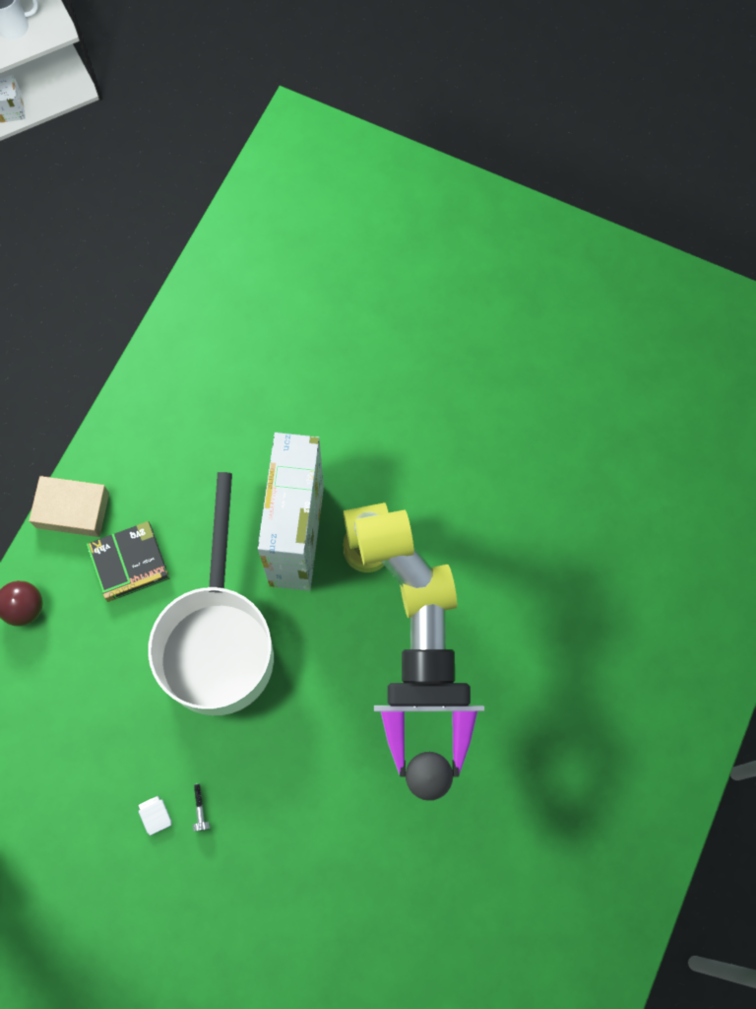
the ball located at [429, 775]-to-box located at [69, 506] depth gap (metres) = 0.4
closest between the pot located at [213, 636] and the point at [158, 64] = pot located at [213, 636]
the point at [80, 221] rearward offset from the point at [530, 666] (metres) = 1.0
the point at [7, 535] range from camera (metres) = 2.5
camera depth of the point at [375, 707] (metres) = 1.4
d(the ball located at [429, 775], the point at [7, 535]) (metres) = 1.5
the box located at [69, 506] ↔ the pot located at [213, 636] distance (metres) = 0.3
